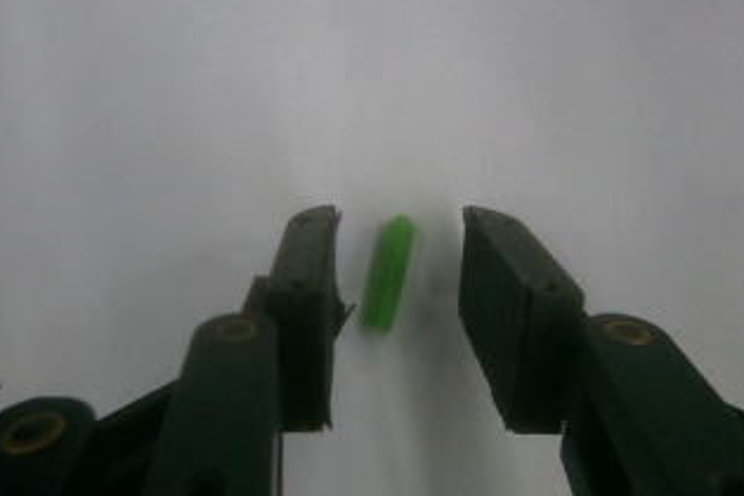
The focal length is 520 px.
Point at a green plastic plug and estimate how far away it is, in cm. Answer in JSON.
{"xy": [388, 275], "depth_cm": 11.6}
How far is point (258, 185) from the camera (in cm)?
12.0
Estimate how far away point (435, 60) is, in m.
0.121
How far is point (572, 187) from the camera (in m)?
0.118
